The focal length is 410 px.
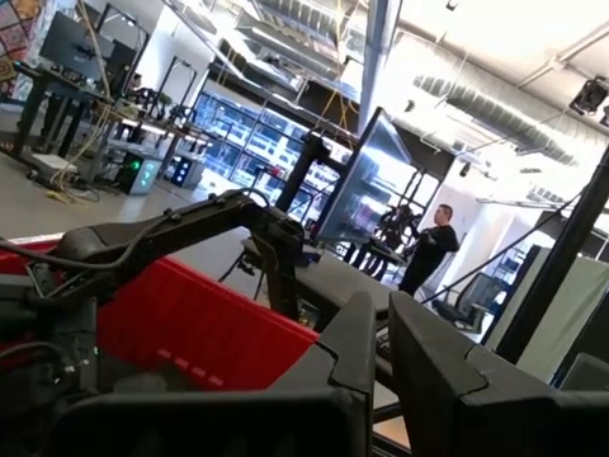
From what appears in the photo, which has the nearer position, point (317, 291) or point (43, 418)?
point (43, 418)

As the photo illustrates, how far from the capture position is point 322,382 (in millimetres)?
61

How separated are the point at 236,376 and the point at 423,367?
2.084ft

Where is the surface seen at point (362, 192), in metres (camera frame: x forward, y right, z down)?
(1.430, 0.204, -0.126)

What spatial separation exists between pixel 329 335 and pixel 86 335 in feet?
1.480

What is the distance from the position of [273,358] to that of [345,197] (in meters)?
0.751

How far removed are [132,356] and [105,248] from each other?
282mm

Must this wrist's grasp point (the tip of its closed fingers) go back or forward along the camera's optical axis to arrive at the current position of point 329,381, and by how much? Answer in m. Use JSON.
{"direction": "back", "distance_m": 0.047}

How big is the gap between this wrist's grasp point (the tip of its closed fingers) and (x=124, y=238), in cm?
42.5

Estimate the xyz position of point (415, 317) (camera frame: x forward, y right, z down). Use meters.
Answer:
(0.086, 0.024, 0.019)

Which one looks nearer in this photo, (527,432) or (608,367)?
(527,432)

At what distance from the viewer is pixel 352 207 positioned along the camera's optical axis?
142.3cm

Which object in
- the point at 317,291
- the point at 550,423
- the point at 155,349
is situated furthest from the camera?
the point at 317,291

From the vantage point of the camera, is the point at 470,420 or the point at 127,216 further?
the point at 127,216

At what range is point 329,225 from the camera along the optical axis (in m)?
1.332

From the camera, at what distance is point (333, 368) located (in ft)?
0.212

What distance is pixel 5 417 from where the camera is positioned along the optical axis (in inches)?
15.27

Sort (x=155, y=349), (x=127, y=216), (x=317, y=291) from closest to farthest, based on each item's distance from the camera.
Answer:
(x=155, y=349)
(x=317, y=291)
(x=127, y=216)

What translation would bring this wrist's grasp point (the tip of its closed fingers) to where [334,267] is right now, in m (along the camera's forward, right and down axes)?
(1.528, 0.101, 0.134)

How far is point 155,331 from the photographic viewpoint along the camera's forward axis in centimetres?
65.7

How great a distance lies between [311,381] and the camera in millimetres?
62

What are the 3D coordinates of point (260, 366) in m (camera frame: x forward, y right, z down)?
(0.658, -0.068, 0.219)

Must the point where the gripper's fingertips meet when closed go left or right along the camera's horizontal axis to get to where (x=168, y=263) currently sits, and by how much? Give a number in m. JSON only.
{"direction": "left", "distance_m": 0.228}

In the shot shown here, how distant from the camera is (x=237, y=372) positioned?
2.163ft

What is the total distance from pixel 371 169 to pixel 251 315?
0.859m

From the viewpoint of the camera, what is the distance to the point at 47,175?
162.57 inches

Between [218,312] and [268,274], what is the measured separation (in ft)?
0.313
